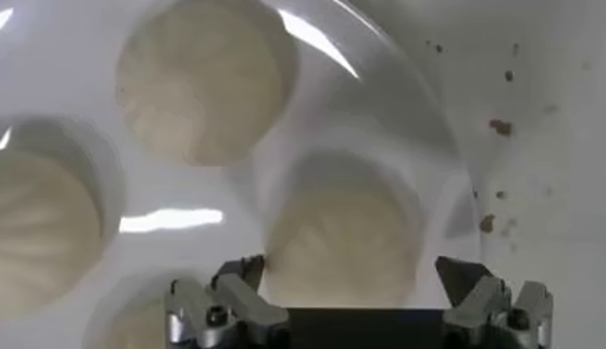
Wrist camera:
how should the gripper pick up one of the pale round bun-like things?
Close slowly with light force around its sides, since it looks soft and could get squashed.
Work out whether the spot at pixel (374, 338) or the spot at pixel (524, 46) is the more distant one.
The more distant is the spot at pixel (524, 46).
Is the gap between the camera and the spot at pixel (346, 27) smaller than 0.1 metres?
no
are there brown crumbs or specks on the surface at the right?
Yes, a few brown specks.
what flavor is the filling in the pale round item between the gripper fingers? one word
Unknown
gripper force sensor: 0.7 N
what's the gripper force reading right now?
The gripper force sensor reads 0.7 N.
